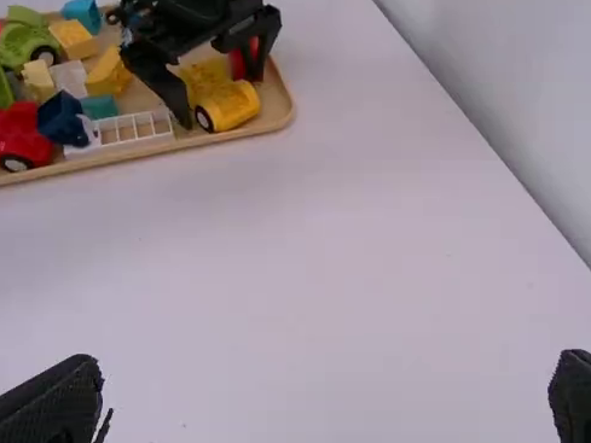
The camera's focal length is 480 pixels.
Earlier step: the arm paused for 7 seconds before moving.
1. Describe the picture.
A wooden tray full of colourful toy vehicles and blocks sits on a white table, with a black gripper reaching over it.
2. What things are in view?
A tray of colourful toys, a white table and black gripper parts
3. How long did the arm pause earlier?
The arm paused for 7 seconds.
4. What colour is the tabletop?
White
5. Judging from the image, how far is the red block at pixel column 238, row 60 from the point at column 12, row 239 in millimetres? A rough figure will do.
265
